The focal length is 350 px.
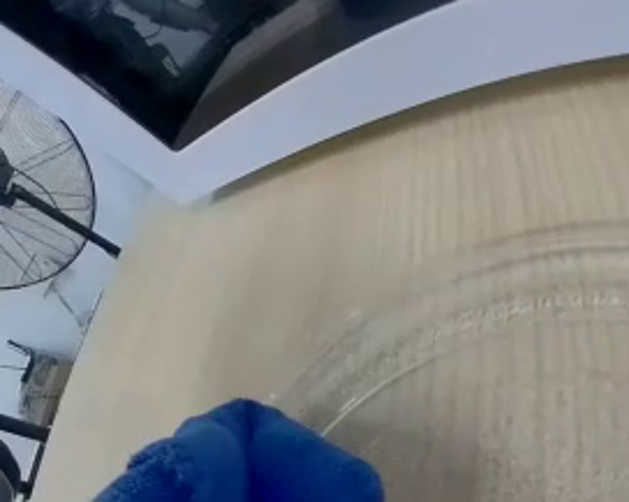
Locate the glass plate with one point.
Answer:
[620, 459]

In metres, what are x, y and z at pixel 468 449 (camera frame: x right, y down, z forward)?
(0.046, 0.054, 0.087)

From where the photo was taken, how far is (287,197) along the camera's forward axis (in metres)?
0.221

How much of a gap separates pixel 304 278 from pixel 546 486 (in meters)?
0.128

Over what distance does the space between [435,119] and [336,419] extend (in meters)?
0.155

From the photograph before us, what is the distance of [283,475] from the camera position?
82 millimetres

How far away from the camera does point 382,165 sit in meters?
0.186

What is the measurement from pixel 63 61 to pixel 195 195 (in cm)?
12.9

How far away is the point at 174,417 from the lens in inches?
6.48

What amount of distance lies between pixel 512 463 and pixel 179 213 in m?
0.319

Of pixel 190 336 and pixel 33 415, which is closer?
pixel 190 336

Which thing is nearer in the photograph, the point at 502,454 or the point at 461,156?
the point at 502,454

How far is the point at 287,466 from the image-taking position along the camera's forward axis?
8.4 cm

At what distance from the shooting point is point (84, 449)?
0.670 ft

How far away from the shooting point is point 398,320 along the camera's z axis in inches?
4.98

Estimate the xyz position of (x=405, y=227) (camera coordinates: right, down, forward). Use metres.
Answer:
(0.039, -0.010, 0.152)

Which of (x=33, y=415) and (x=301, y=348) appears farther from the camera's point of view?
(x=33, y=415)

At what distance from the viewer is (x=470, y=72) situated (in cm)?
15.1
